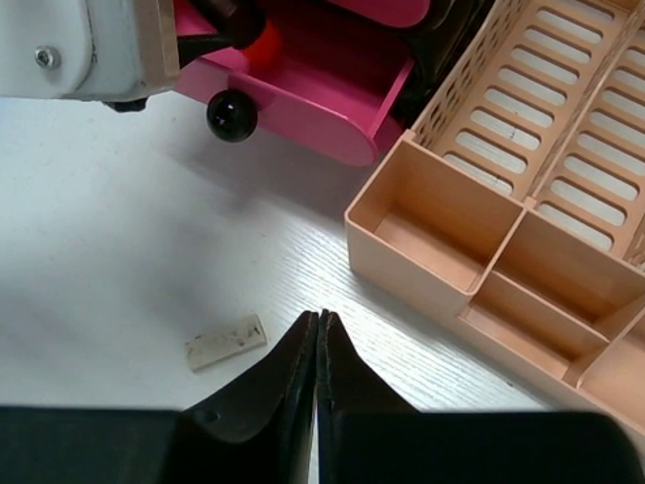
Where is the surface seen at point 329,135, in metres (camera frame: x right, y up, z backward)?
(0.004, 0.062, -0.299)

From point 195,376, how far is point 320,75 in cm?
21.8

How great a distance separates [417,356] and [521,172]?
0.161 metres

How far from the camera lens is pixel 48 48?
0.127 meters

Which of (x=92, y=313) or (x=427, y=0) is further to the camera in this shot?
(x=92, y=313)

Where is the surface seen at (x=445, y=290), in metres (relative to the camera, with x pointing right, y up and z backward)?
(0.069, -0.027, -0.282)

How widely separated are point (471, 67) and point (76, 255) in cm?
32.1

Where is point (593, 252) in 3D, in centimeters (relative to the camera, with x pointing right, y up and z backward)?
(14.7, -0.6, -27.1)

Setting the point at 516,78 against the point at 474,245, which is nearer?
the point at 474,245

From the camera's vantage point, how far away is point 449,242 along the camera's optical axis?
14.40 inches

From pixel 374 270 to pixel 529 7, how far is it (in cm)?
27.8

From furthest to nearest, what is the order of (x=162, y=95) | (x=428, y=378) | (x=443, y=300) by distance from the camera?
(x=162, y=95), (x=428, y=378), (x=443, y=300)

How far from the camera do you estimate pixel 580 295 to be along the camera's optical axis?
0.317 meters

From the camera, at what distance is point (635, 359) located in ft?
1.021

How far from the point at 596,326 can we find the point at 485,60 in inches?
8.47

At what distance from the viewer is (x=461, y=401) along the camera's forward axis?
0.327m

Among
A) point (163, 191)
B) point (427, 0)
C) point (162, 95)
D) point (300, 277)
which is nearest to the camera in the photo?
point (427, 0)

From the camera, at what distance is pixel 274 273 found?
1.215 feet

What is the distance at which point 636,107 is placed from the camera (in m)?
0.396

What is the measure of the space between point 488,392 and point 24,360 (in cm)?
32.2

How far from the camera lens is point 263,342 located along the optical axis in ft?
1.130

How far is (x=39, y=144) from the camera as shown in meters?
0.426
